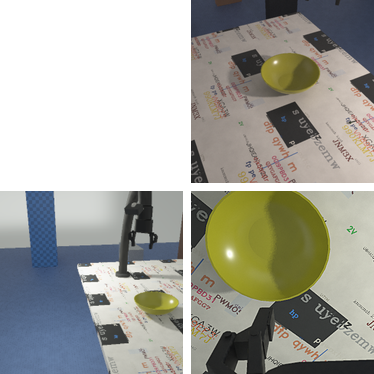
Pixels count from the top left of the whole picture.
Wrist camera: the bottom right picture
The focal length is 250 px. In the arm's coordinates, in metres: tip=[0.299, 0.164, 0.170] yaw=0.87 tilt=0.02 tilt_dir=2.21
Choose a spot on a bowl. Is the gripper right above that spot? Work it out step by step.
Bowl: at (268, 243)
Going straight down, the gripper lands at: (312, 223)
Error right in the picture ≈ -0.076 m
Error up in the picture ≈ -0.037 m
Picture right, in the arm's axes = (cos(yaw), sin(yaw)) = (cos(0.87), sin(0.87)) = (0.645, 0.764)
Picture up, in the arm's axes = (-sin(yaw), cos(yaw)) = (-0.764, 0.645)
Move = error right * picture right + error up * picture up = -0.076 * (0.645, 0.764) + (-0.037) * (-0.764, 0.645) = (-0.021, -0.082) m
Goal = tip + move = (0.299, 0.164) + (-0.021, -0.082) = (0.278, 0.082) m
Distance to move = sqrt((-0.021)^2 + (-0.082)^2) = 0.085 m
Lined up (within 0.02 m)? 0.085 >= 0.02, so no
